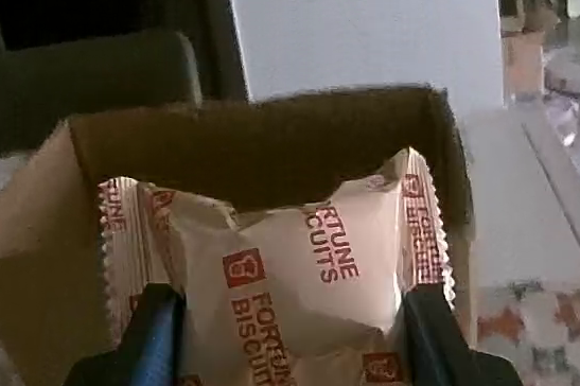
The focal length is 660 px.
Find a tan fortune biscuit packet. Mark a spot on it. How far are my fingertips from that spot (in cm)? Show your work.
Where the fingertips would meet: at (298, 303), depth ≈ 12.9 cm
Tan fortune biscuit packet: at (291, 338), depth ≈ 10.9 cm
Ahead = object depth - fingertip depth = 10.9 - 12.9 = -2.0 cm
Right of the fingertips ≈ -0.1 cm
Down from the fingertips ≈ 0.1 cm
Distance = √(ahead² + right² + down²) = √((-2.0)² + (-0.1)² + 0.1²) = 2.0 cm
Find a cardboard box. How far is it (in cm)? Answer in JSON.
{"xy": [291, 161], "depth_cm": 38.5}
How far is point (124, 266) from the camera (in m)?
0.129
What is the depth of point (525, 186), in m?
0.528
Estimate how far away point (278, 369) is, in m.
0.108
